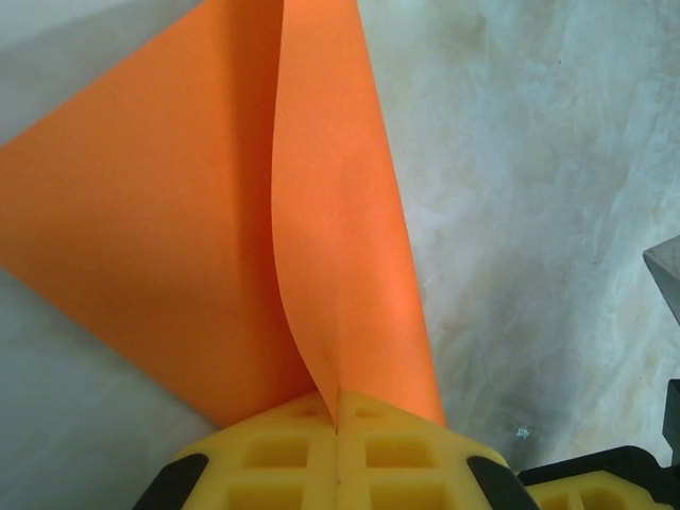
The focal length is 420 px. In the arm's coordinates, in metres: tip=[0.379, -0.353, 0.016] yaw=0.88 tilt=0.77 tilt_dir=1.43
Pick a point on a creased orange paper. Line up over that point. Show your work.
Creased orange paper: pixel (218, 257)
Going straight down, the gripper lands at: (332, 408)
Offset right in the picture ≈ -0.027 m
Offset up in the picture ≈ 0.036 m
Picture right, in the arm's axes = (cos(yaw), sin(yaw)) = (cos(0.88), sin(0.88)) = (0.637, 0.771)
Picture up, in the arm's axes = (-sin(yaw), cos(yaw)) = (-0.771, 0.637)
Move = offset right × picture right + offset up × picture up = -0.027 × (0.637, 0.771) + 0.036 × (-0.771, 0.637) = (-0.045, 0.002) m
New position = tip + move = (0.379, -0.353) + (-0.045, 0.002) = (0.334, -0.351) m
Distance to move = √((-0.045)² + 0.002²) = 0.045 m
Lined up before the move (within 0.02 m)? 0.045 ≥ 0.02, so no
